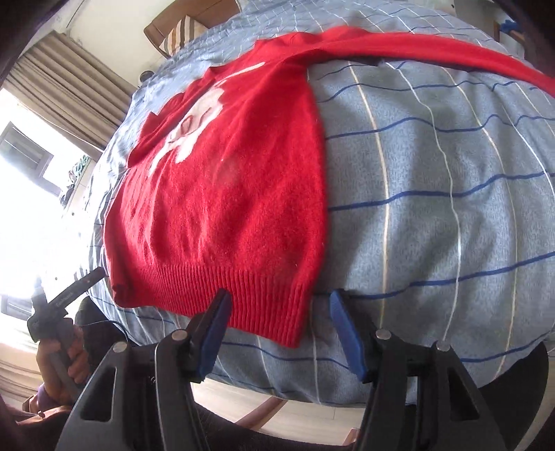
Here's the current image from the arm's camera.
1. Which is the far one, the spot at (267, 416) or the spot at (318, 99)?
The spot at (267, 416).
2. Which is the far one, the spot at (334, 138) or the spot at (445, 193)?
The spot at (334, 138).
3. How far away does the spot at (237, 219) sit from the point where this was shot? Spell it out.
Fifteen centimetres.
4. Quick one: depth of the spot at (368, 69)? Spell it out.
Fourteen centimetres.
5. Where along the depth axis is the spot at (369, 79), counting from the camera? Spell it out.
Thirteen centimetres.
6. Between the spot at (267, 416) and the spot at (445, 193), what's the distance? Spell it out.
Fifty-four centimetres.
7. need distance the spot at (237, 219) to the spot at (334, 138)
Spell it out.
Nine centimetres.
